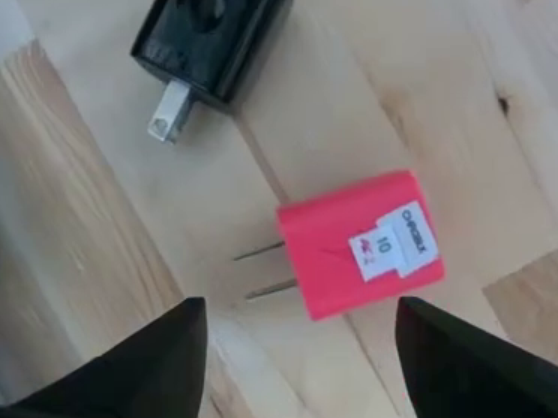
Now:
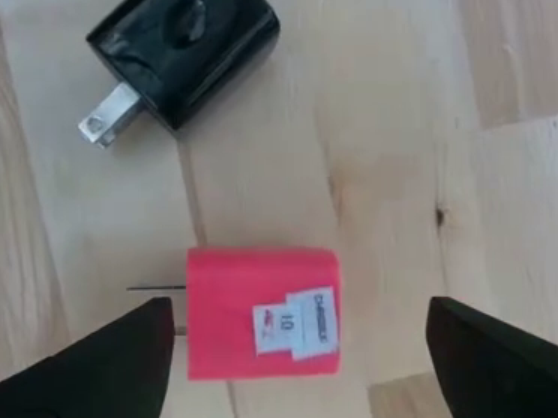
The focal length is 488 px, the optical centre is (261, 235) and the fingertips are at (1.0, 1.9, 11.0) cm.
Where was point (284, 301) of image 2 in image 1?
[375, 227]
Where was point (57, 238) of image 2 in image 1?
[160, 238]
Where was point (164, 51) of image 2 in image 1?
[196, 39]
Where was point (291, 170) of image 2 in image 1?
[344, 108]
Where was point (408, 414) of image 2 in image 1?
[532, 303]
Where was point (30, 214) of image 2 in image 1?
[132, 225]
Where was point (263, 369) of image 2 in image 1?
[374, 293]
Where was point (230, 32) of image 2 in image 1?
[248, 0]
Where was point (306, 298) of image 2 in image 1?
[395, 218]
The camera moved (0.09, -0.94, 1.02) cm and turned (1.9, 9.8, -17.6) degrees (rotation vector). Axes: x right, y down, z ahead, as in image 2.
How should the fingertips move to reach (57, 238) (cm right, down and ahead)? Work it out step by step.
Match in image 1: (160, 238)
Lens distortion: small
Corrected for the turn = (160, 238) rotated by (-1.9, -9.8, 17.6) degrees = (72, 209)
Parallax in y = 209 - 238 = -29 px
Pixels from centre = 209 - 235 = -26 px
Depth = (focal length * move down - pixels from centre * move ahead) / parallax = (488 * (-0.94) - (-26) * 1.02) / (-29) = (-458.72 - (-26.52)) / (-29) = -432.2 / (-29) = 14.9 cm
Right of the camera = (x - centre x) * depth / focal length = (57 - 261) * 14.9 / 488 = -6.2 cm
Down from the camera = (y - centre y) * depth / focal length = (238 - 235) * 14.9 / 488 = 0.1 cm
From the fingertips = (right, down, depth) - fingertips = (-6.2, 0.1, 14.9) - (1.0, 1.9, 11.0) = (-7.2, -1.8, 3.9) cm
Between the fingers? no
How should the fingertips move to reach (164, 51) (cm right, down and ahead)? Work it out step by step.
Match in image 1: (196, 39)
Lens distortion: small
Corrected for the turn = (196, 39) rotated by (-1.9, -9.8, 17.6) degrees = (173, 29)
Parallax in y = 29 - 51 = -22 px
Pixels from centre = 29 - 235 = -206 px
Depth = (focal length * move down - pixels from centre * move ahead) / parallax = (488 * (-0.94) - (-206) * 1.02) / (-22) = (-458.72 - (-210.12)) / (-22) = -248.6 / (-22) = 11.3 cm
Right of the camera = (x - centre x) * depth / focal length = (164 - 261) * 11.3 / 488 = -2.2 cm
Down from the camera = (y - centre y) * depth / focal length = (51 - 235) * 11.3 / 488 = -4.3 cm
From the fingertips = (right, down, depth) - fingertips = (-2.2, -4.3, 11.3) - (1.0, 1.9, 11.0) = (-3.2, -6.2, 0.3) cm
Between the fingers? no
